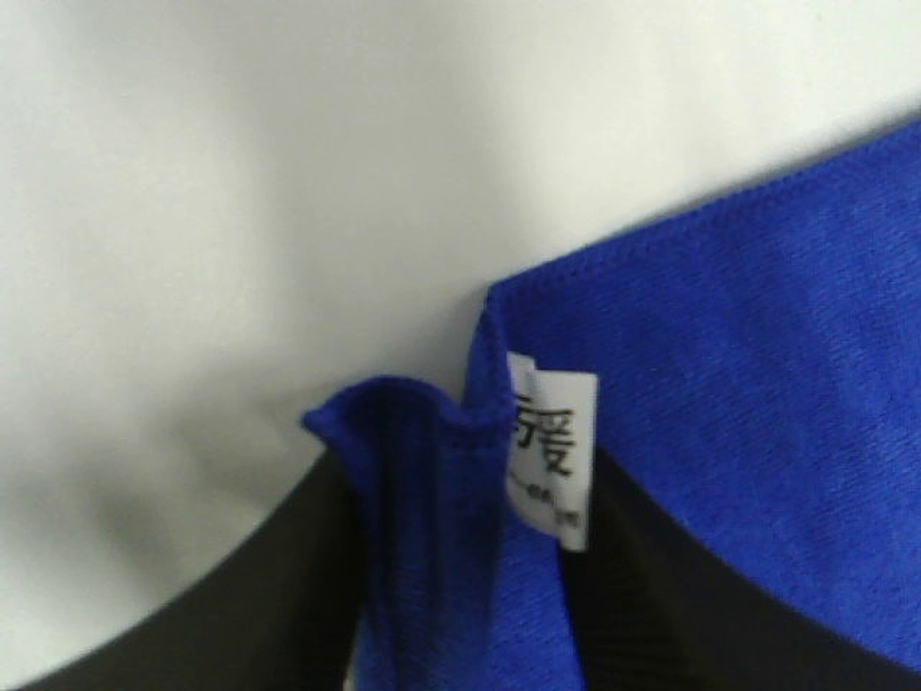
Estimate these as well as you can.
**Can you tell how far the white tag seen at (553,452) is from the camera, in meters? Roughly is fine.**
0.10 m

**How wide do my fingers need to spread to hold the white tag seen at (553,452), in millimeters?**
12 mm

